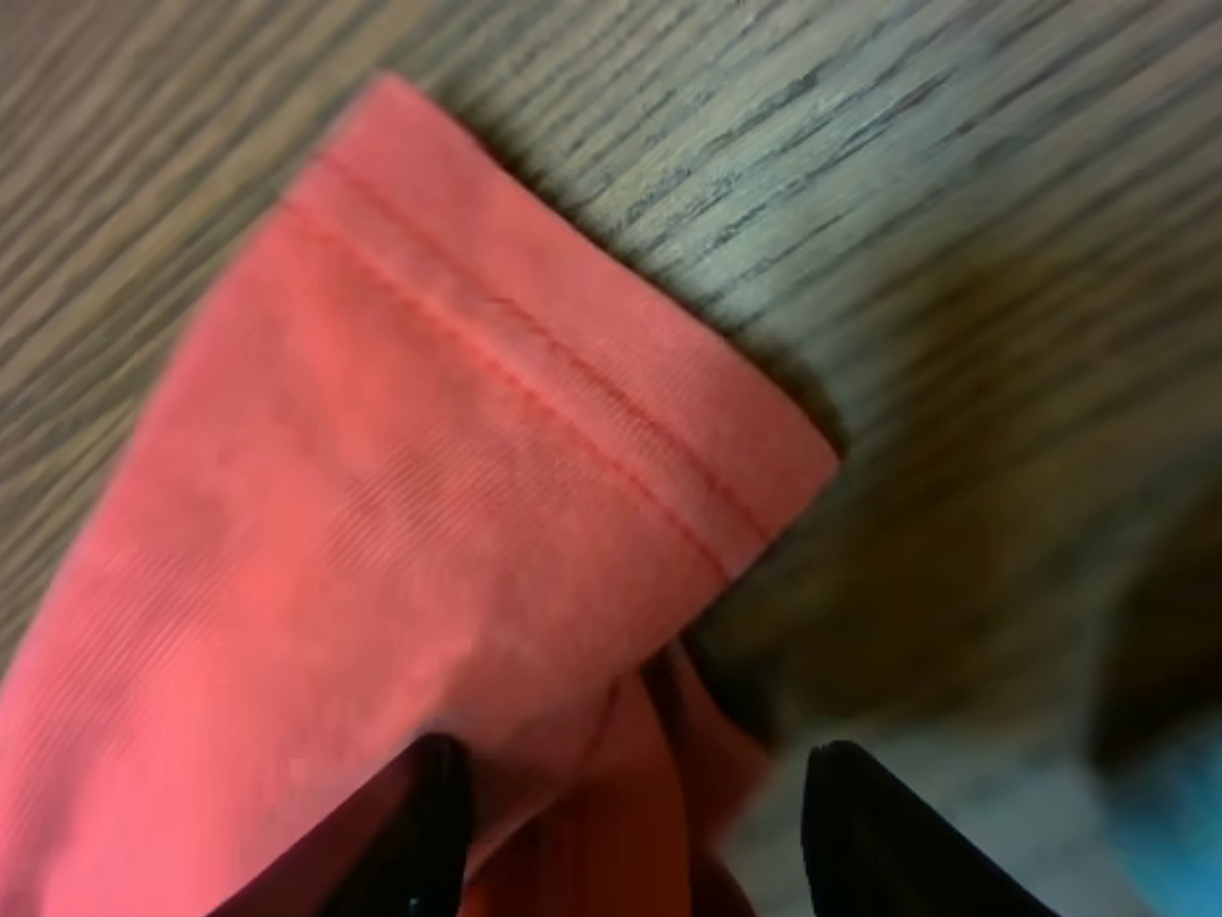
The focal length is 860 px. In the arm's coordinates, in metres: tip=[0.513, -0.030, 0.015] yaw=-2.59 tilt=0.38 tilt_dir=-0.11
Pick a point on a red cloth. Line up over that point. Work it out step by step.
Red cloth: pixel (462, 472)
Spot straight below the gripper: (662, 729)
Gap right in the image ~ -0.026 m
Gap up in the image ~ 0.032 m
Image right, in the arm's axes = (cos(yaw), sin(yaw)) = (cos(-2.59), sin(-2.59)) = (-0.852, -0.524)
Image up, in the arm's axes = (-sin(yaw), cos(yaw)) = (0.524, -0.852)
Move = gap right * image right + gap up * image up = -0.026 * (-0.852, -0.524) + 0.032 * (0.524, -0.852) = (0.039, -0.014) m
Goal = tip + move = (0.513, -0.030) + (0.039, -0.014) = (0.552, -0.044) m
Distance to move = sqrt(0.039**2 + (-0.014)**2) = 0.041 m
Lined up to begin with (within 0.02 m)? 0.041 >= 0.02, so no
